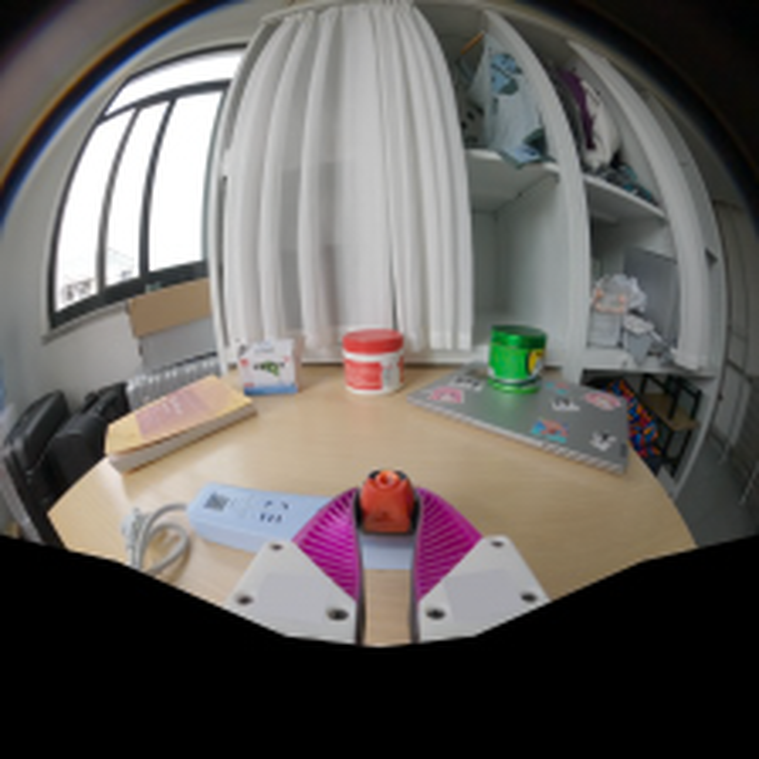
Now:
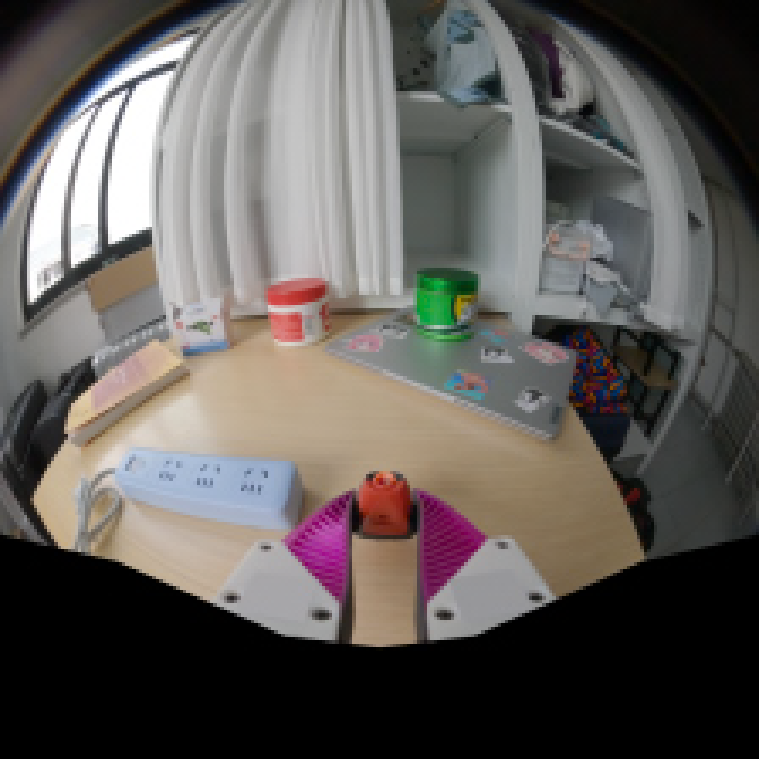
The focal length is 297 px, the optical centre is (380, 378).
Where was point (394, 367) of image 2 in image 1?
[481, 416]
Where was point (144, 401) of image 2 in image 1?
[205, 436]
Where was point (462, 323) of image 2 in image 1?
[534, 377]
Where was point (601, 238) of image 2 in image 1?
[635, 291]
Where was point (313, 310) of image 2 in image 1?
[392, 360]
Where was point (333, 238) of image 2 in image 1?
[409, 292]
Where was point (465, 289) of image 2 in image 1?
[537, 345]
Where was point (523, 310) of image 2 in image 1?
[573, 364]
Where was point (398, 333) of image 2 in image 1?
[474, 386]
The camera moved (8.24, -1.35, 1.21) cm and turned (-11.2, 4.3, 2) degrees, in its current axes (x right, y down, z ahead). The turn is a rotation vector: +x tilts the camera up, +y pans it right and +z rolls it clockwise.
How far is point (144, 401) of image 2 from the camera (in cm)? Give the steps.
In image 1: (205, 436)
Lens distortion: too large to triangulate
Depth: about 33.2 cm
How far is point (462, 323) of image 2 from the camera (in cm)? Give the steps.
In image 1: (534, 377)
Lens distortion: too large to triangulate
Depth: about 39.2 cm
